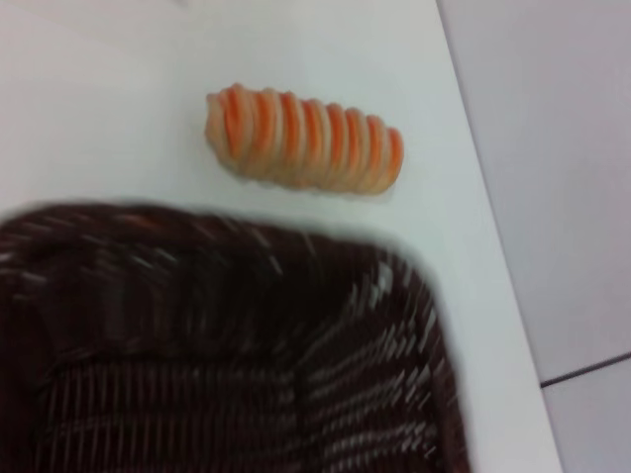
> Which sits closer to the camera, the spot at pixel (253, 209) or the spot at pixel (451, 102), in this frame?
the spot at pixel (253, 209)
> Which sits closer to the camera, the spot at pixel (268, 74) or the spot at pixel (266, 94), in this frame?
the spot at pixel (266, 94)
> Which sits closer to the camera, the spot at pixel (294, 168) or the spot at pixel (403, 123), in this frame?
the spot at pixel (294, 168)
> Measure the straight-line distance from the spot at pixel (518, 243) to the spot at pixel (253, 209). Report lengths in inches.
Close to 8 inches.
